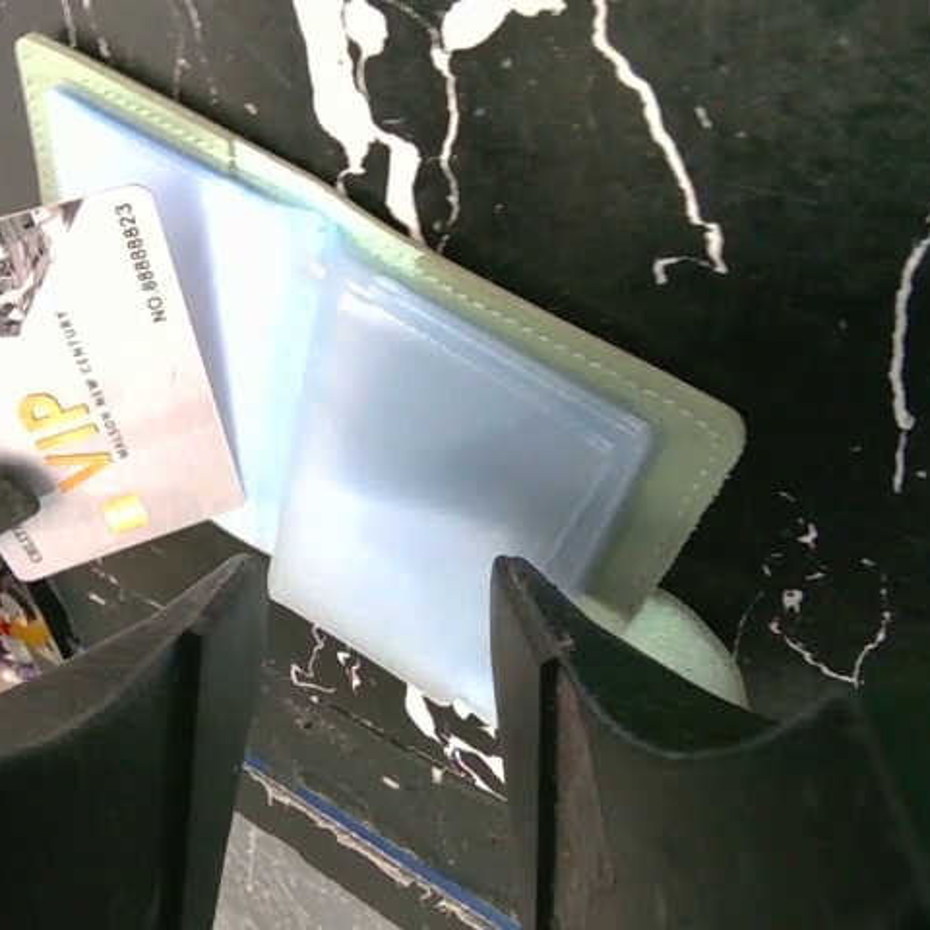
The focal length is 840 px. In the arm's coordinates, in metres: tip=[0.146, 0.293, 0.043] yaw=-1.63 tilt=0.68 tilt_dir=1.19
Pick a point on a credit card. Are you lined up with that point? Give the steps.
Credit card: at (12, 318)
Spot straight below the gripper: (442, 510)
Offset right in the image ≈ -0.065 m
Offset up in the image ≈ 0.037 m
Image right, in the arm's axes = (cos(yaw), sin(yaw)) = (cos(-1.63), sin(-1.63)) = (-0.059, -0.998)
Image up, in the arm's axes = (-sin(yaw), cos(yaw)) = (0.998, -0.059)
Move = offset right * image right + offset up * image up = -0.065 * (-0.059, -0.998) + 0.037 * (0.998, -0.059) = (0.041, 0.063) m
Target = tip + move = (0.146, 0.293) + (0.041, 0.063) = (0.187, 0.356) m
Distance to move = sqrt(0.041^2 + 0.063^2) = 0.075 m
Lined up (within 0.02 m)? 0.075 >= 0.02, so no
